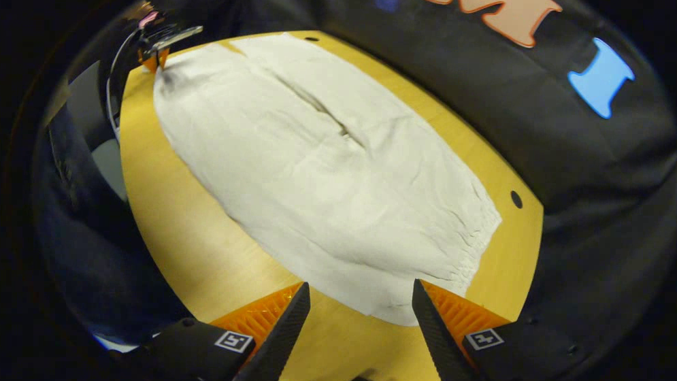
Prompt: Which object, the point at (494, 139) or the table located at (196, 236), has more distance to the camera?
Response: the point at (494, 139)

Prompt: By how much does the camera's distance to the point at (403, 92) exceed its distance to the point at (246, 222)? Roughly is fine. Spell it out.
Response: twenty-eight centimetres

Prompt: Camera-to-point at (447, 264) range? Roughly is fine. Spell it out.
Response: twenty-six centimetres

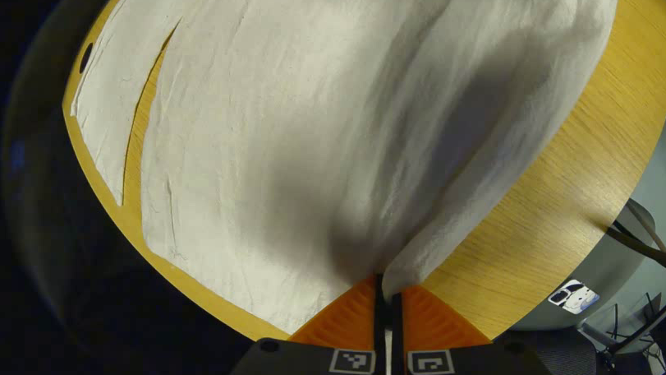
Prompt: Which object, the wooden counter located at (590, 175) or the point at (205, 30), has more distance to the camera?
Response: the point at (205, 30)

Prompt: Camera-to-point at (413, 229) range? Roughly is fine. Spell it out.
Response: thirteen centimetres

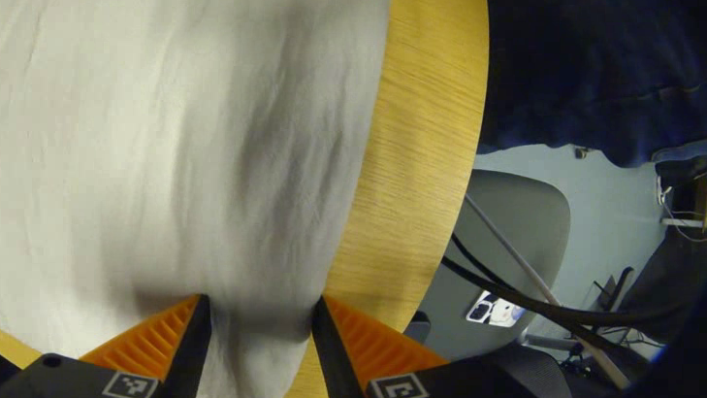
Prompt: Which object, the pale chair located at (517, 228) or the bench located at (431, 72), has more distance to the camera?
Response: the pale chair

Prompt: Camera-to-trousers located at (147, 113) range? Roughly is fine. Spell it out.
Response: eleven centimetres

